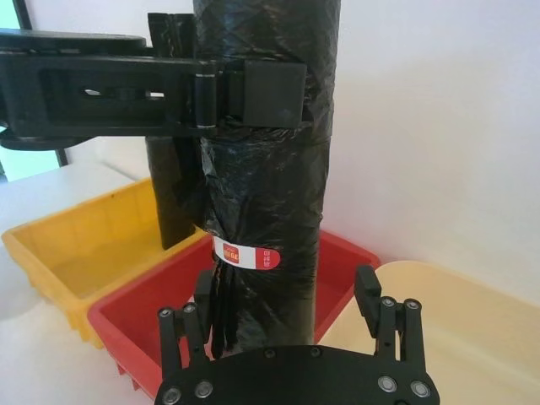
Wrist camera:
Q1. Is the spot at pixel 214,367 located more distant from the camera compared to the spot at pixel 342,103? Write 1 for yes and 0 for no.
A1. 0

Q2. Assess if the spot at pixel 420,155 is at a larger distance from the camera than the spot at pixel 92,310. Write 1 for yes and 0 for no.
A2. 1

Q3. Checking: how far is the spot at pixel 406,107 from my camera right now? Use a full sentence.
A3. The estimated depth of the spot at pixel 406,107 from the camera is 33.0 cm.

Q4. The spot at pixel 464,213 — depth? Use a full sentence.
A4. The spot at pixel 464,213 is at a depth of 33.3 cm.

